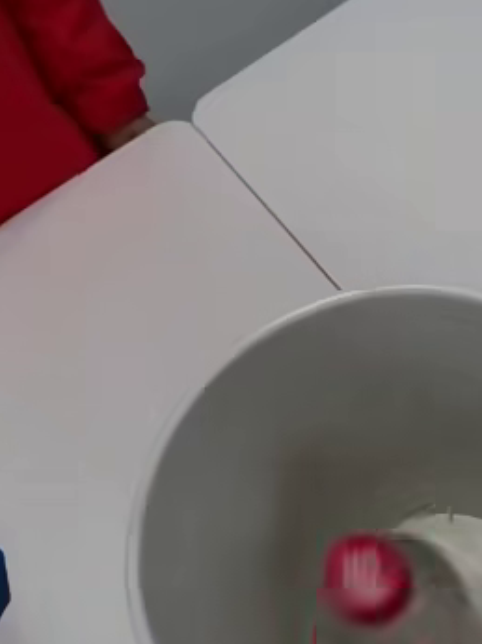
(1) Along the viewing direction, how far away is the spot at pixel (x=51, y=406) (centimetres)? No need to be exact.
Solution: It's 66 cm away.
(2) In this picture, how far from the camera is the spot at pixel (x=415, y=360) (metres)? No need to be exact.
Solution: It's 0.35 m away.
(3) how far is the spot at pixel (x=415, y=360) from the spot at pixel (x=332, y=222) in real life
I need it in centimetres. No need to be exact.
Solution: They're about 33 cm apart.
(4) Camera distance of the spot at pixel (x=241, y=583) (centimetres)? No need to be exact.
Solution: It's roughly 36 cm from the lens.
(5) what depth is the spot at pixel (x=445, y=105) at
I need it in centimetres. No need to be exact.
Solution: I'd estimate 71 cm.
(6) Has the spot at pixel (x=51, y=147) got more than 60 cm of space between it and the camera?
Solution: Yes
